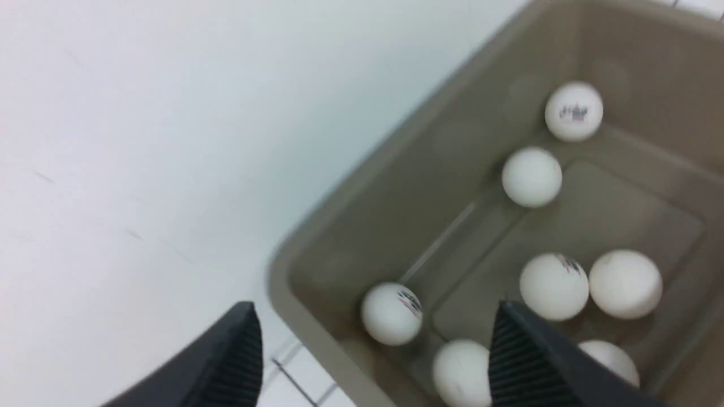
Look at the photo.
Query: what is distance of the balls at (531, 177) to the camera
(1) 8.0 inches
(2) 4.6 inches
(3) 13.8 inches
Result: 3
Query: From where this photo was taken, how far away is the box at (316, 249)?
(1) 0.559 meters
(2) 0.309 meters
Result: 2
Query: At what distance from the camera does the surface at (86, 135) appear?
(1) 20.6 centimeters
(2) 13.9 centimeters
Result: 1
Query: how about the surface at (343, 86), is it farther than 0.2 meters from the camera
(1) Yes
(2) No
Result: 1
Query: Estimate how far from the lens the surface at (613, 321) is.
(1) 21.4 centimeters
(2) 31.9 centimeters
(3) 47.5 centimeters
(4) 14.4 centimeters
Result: 2
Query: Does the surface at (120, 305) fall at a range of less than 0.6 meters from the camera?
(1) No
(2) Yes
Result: 2
